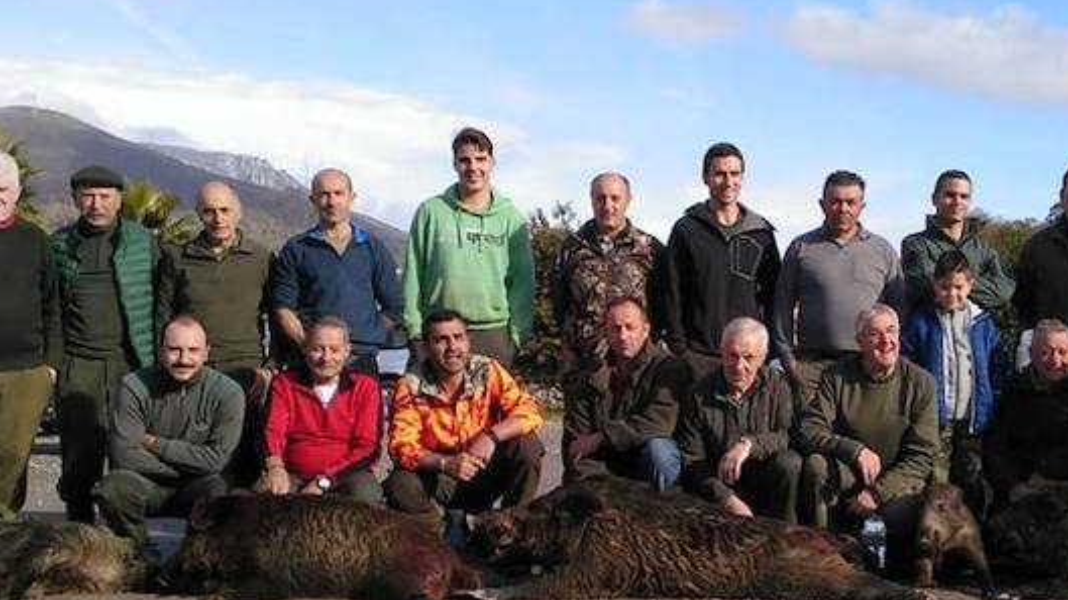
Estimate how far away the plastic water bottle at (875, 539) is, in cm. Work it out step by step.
Opposite edges: (878, 514), (879, 571)
Actual size ≈ 30.6 cm
Apparent size = sqrt((879 - 878)^2 + (571 - 514)^2) = 57 px
Focal length ≈ 1460 px
Depth = focal length * actual size / apparent size = 1460 * 30.6 / 57 = 783.8 cm
